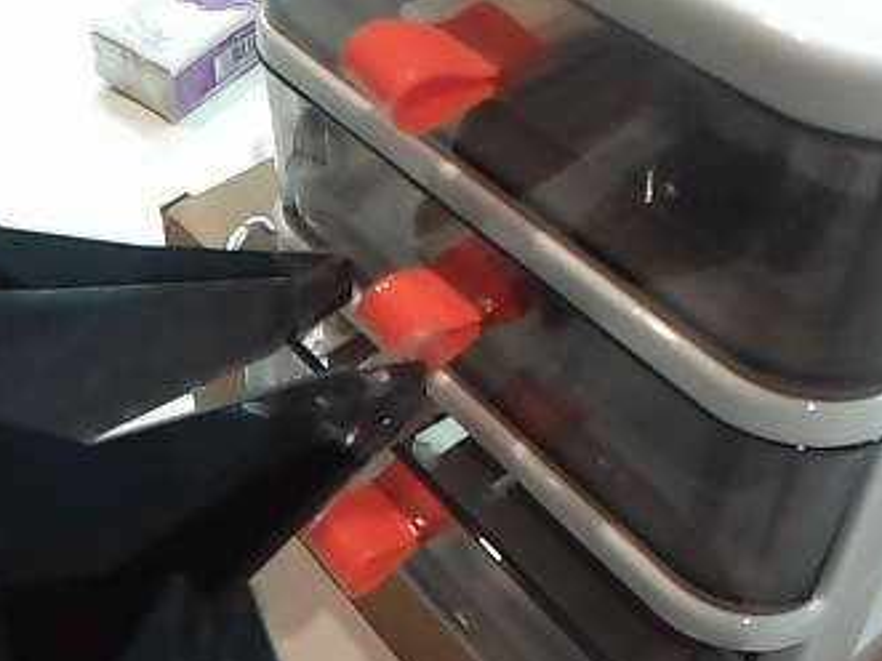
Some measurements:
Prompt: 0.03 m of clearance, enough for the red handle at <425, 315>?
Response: Yes.

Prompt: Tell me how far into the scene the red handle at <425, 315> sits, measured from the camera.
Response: ~7.9 in.

